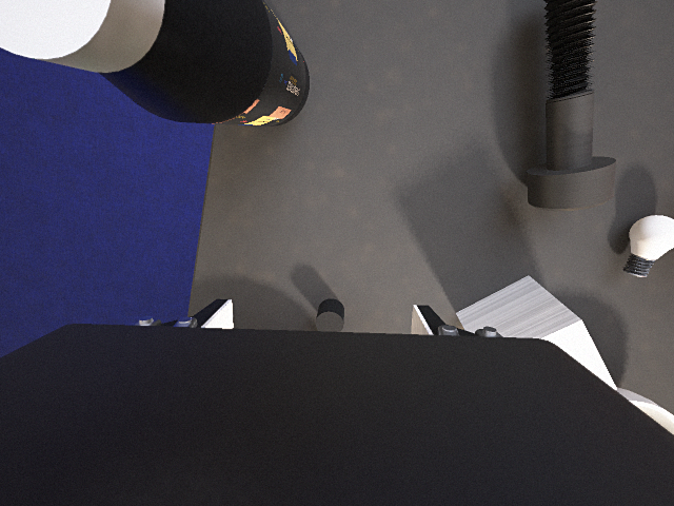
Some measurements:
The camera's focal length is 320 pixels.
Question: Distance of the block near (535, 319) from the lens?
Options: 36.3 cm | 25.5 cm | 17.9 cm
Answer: 17.9 cm

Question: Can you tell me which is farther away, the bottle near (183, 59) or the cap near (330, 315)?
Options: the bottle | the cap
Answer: the cap

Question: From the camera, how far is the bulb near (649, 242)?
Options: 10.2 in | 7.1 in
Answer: 7.1 in

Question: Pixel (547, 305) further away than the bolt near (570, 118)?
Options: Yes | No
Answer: Yes

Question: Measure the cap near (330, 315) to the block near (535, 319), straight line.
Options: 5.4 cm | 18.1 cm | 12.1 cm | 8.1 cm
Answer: 12.1 cm

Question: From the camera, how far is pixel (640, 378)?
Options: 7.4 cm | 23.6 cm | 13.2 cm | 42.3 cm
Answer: 23.6 cm

